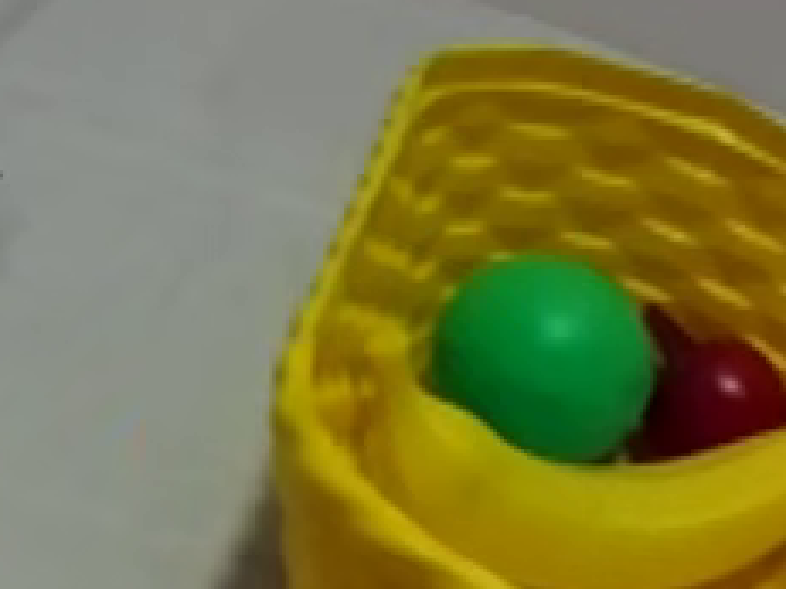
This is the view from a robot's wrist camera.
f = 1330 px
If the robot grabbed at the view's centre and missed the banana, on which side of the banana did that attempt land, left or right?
left

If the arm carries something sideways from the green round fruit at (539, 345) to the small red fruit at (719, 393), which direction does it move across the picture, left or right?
right

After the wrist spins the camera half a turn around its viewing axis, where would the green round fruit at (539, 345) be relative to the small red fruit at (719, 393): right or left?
right

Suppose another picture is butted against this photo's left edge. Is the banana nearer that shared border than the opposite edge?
no

